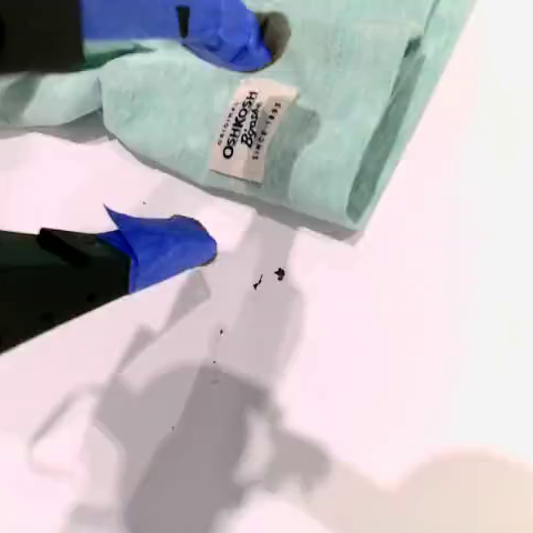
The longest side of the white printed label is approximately 2 cm.
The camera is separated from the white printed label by 10 cm.
